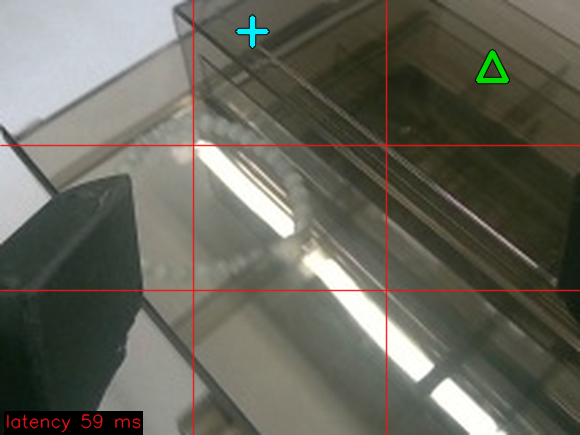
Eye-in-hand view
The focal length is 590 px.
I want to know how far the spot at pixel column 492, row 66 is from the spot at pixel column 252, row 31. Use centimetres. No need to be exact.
11cm

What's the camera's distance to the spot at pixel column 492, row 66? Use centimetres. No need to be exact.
25cm

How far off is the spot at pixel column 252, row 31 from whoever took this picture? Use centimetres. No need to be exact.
21cm

